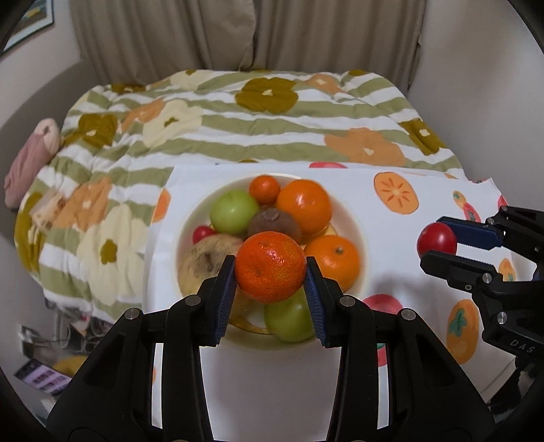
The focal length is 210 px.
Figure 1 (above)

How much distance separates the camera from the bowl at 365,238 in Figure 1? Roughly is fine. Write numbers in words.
Eight inches

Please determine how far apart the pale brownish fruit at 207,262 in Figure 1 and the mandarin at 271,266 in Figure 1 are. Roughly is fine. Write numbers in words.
Three inches

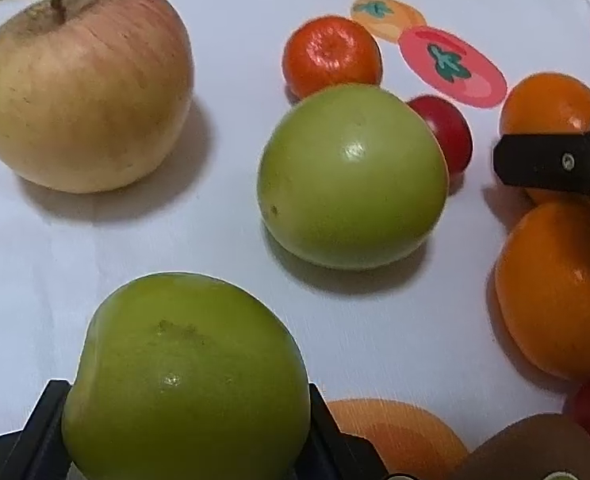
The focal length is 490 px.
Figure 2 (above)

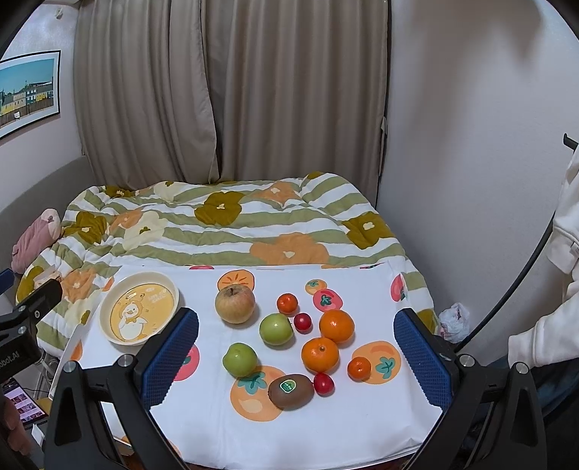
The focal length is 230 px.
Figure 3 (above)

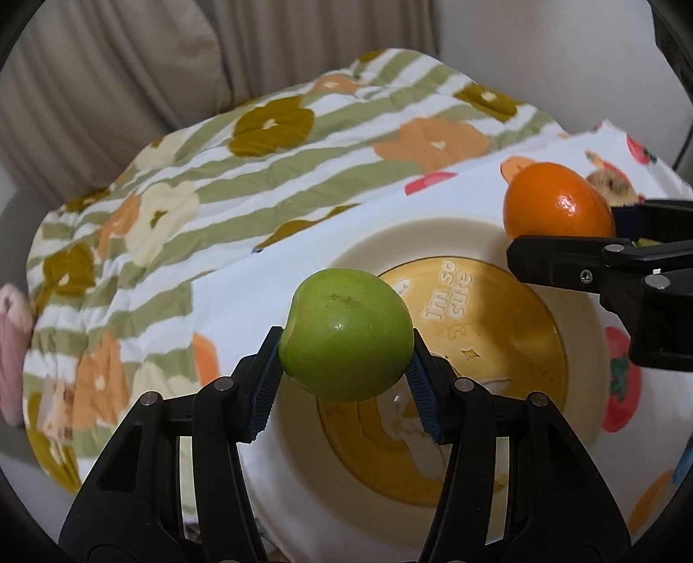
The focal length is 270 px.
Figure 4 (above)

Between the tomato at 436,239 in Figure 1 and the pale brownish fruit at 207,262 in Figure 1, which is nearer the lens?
The tomato

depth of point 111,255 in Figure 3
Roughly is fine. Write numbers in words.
Thirty-three inches

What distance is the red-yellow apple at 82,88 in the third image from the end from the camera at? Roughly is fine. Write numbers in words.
Four inches

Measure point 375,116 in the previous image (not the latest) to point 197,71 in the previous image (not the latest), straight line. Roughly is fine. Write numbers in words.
Forty-two inches

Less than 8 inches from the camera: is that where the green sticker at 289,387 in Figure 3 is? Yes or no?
No

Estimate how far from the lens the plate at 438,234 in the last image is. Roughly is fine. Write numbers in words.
Seven inches

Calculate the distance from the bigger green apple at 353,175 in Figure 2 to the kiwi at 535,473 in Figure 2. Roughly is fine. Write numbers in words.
Three inches

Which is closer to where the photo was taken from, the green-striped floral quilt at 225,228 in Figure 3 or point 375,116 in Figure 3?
The green-striped floral quilt at 225,228 in Figure 3

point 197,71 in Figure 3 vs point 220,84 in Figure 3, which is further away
Point 220,84 in Figure 3

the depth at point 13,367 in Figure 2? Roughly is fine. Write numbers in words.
Five inches

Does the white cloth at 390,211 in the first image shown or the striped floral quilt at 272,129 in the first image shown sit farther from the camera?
The striped floral quilt

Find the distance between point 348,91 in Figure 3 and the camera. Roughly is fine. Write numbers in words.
Forty-six inches

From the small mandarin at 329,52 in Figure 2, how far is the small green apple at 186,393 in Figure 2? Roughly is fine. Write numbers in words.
Five inches

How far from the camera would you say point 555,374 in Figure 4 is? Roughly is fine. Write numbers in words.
Five inches

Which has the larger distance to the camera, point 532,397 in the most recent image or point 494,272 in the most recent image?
Point 494,272 in the most recent image

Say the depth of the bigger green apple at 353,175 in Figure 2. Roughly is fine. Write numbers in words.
Five inches

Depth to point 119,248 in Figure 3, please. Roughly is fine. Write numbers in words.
Thirty-four inches

